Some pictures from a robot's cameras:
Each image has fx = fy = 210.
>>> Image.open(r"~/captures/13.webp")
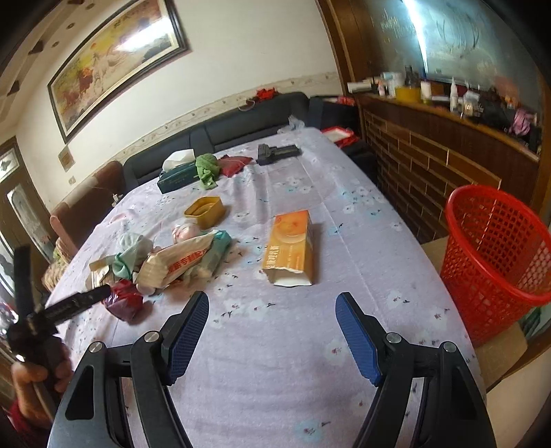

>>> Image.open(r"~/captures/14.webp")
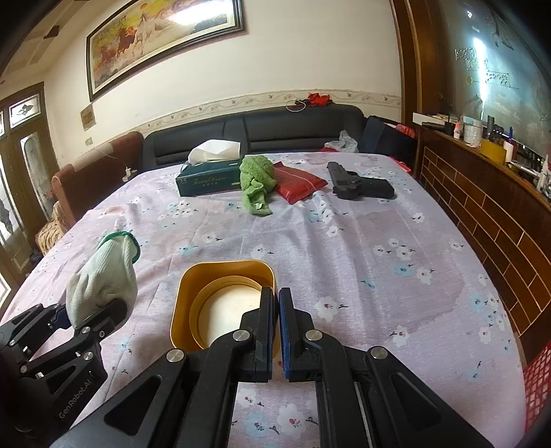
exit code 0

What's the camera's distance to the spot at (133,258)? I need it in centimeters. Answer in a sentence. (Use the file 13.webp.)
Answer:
The distance between the lens and the spot at (133,258) is 26.9 cm.
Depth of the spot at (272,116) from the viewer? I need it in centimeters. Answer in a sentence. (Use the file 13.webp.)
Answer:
From where the picture was taken, the spot at (272,116) is about 135.5 cm away.
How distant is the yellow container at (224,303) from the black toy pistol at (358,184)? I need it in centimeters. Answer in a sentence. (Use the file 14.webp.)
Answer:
The vector from the black toy pistol at (358,184) to the yellow container at (224,303) has a length of 31.1 cm.
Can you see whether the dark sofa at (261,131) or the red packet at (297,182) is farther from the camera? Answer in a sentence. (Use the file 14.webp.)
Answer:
Depth comparison of the dark sofa at (261,131) and the red packet at (297,182): the farther is the dark sofa.
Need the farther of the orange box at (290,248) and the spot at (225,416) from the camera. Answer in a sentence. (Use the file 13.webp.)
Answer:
Between the spot at (225,416) and the orange box at (290,248), the one that lies farther from the camera is the orange box at (290,248).
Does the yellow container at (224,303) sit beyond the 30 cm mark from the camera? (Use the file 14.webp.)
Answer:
no
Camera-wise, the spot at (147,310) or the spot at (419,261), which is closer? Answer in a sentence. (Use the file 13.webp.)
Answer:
Of the spot at (147,310) and the spot at (419,261), nearest the camera position is the spot at (419,261).
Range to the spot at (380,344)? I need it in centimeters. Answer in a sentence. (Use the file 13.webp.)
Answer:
The picture puts the spot at (380,344) at a depth of 6.6 cm.
